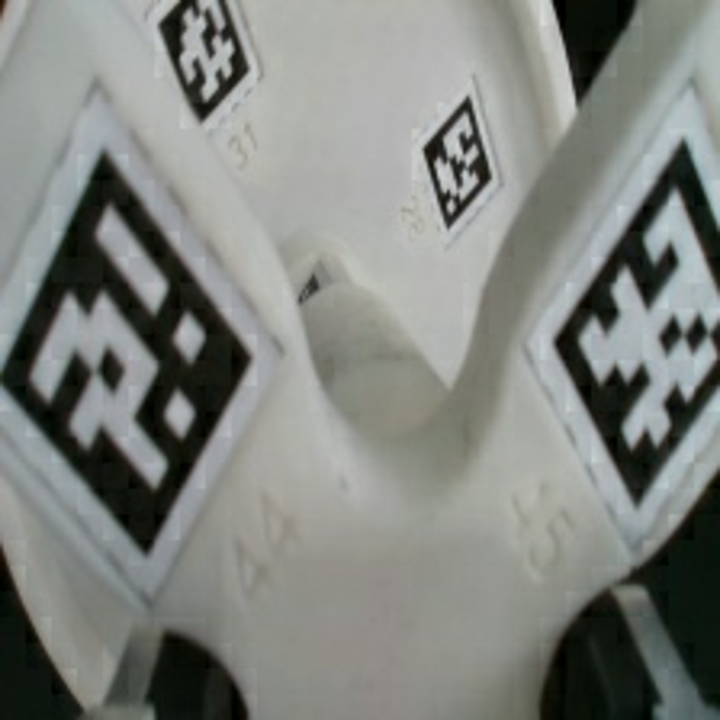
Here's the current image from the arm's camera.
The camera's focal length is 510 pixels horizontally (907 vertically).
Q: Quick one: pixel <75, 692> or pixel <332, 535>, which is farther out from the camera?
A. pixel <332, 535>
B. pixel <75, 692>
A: B
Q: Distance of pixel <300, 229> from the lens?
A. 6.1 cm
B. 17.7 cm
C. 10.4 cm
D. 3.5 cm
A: B
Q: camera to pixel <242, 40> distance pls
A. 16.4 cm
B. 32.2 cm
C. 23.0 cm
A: A
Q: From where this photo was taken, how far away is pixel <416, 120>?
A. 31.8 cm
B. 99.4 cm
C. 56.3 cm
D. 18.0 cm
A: D
